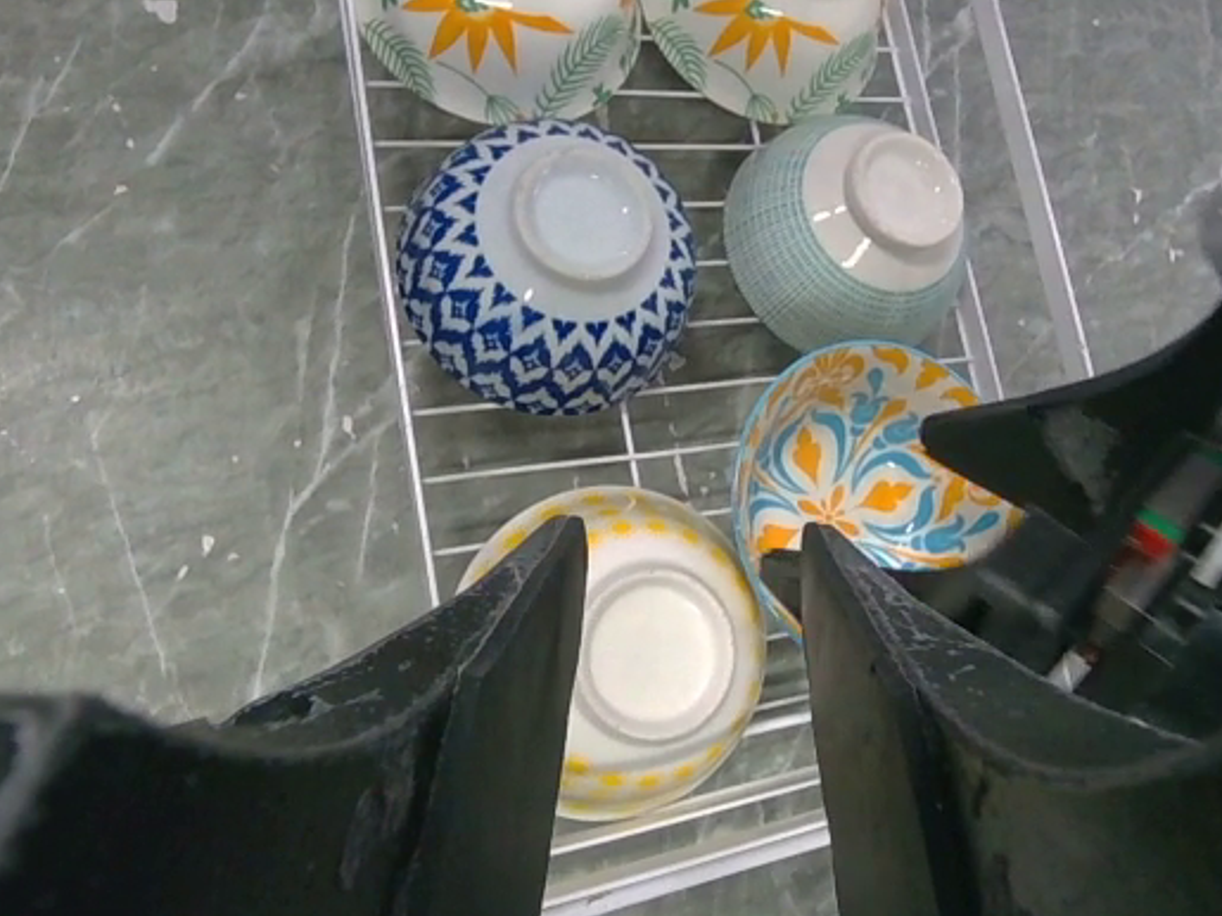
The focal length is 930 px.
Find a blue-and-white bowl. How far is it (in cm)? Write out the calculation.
Location: (546, 259)
Edge pixels: (444, 162), (656, 373)
Apparent span = √((656 - 444)² + (373 - 162)²) = 299 px
Physical span ≈ 10.6 cm
Distance = focal length · physical span / apparent span = 930 · 10.6 / 299 = 33.0 cm
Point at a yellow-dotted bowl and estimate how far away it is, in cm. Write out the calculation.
Location: (672, 630)
Edge pixels: (565, 493), (691, 785)
Apparent span = √((691 - 565)² + (785 - 493)²) = 318 px
Physical span ≈ 10.9 cm
Distance = focal length · physical span / apparent span = 930 · 10.9 / 318 = 31.9 cm
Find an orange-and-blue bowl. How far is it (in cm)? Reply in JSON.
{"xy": [831, 452], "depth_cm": 37.9}
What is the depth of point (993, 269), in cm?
50.3
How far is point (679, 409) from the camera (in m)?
0.423
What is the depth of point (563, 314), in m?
0.317
